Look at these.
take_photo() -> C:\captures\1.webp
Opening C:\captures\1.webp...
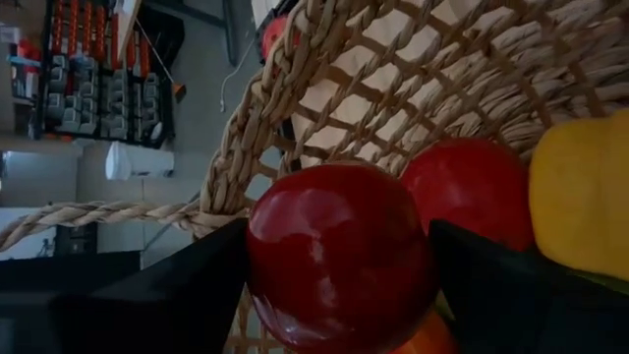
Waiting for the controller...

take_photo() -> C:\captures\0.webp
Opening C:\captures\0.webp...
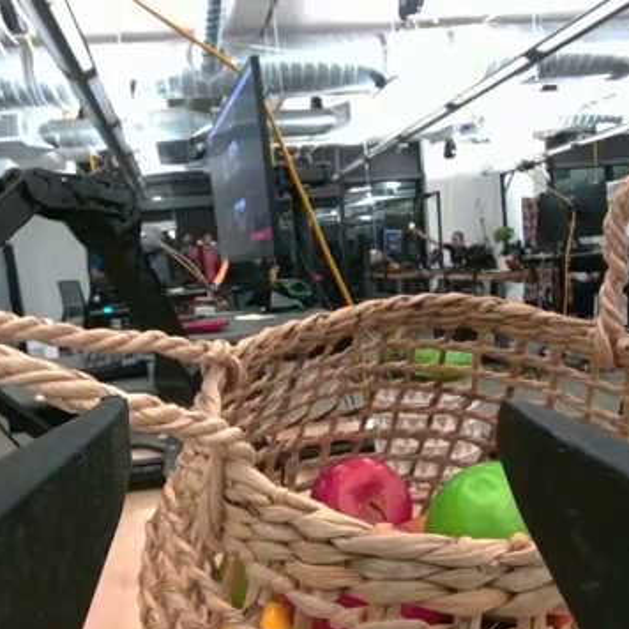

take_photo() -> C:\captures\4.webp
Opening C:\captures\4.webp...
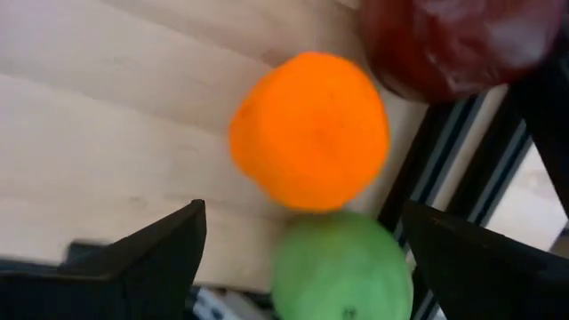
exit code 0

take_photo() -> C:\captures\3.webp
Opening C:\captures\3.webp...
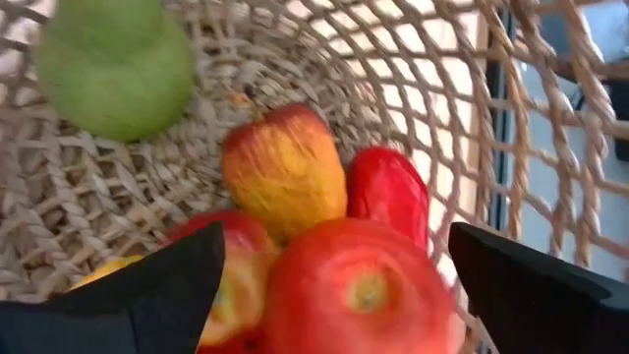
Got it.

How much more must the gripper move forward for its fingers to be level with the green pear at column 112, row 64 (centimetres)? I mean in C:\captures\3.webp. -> Approx. 6.9 centimetres.
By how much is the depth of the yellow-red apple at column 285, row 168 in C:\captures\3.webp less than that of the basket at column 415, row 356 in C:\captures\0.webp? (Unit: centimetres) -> 26.3 centimetres.
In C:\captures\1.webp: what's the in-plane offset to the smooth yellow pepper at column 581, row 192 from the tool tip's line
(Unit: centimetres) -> Right by 10.9 centimetres, up by 0.2 centimetres.
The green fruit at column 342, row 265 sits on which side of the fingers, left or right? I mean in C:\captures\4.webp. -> Right.
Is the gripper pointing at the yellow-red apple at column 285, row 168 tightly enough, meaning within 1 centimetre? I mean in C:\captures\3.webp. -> No.
